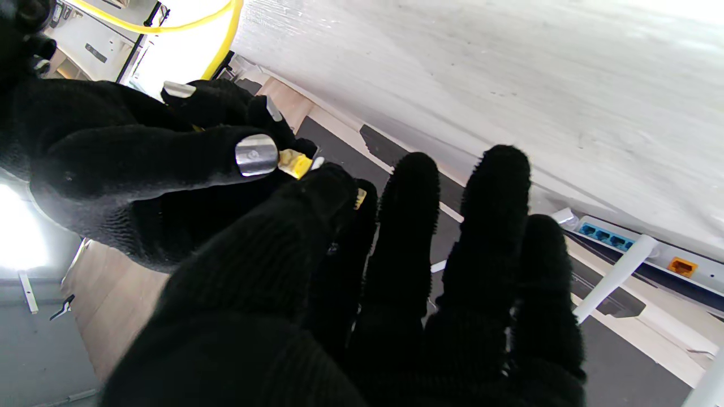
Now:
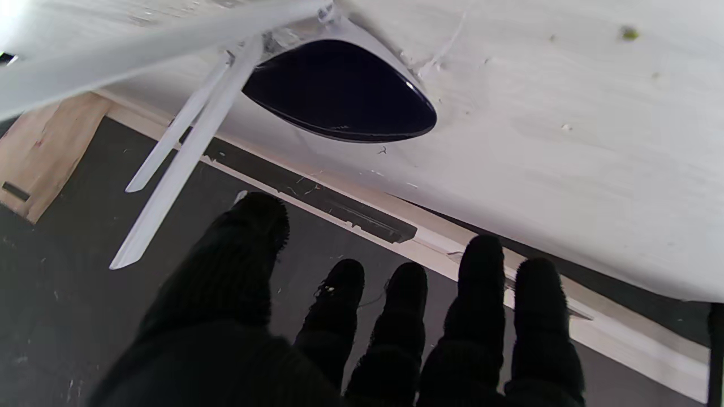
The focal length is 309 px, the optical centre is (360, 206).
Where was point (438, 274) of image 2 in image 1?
[666, 371]
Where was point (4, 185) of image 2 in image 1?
hidden
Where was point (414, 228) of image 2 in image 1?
[641, 304]
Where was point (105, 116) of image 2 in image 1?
[307, 116]
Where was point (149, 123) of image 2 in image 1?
[343, 126]
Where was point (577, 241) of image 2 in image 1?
out of view
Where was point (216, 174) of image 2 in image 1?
hidden
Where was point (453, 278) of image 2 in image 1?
[690, 384]
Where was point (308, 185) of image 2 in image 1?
hidden
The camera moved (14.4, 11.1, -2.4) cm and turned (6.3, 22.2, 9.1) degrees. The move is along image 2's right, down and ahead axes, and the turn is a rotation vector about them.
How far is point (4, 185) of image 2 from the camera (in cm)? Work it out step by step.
Match in image 1: hidden, so can't triangulate
Depth ≈ 68.8 cm
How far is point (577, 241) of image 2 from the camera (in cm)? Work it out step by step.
Match in image 1: out of view, so can't triangulate
Depth ≈ 41.6 cm
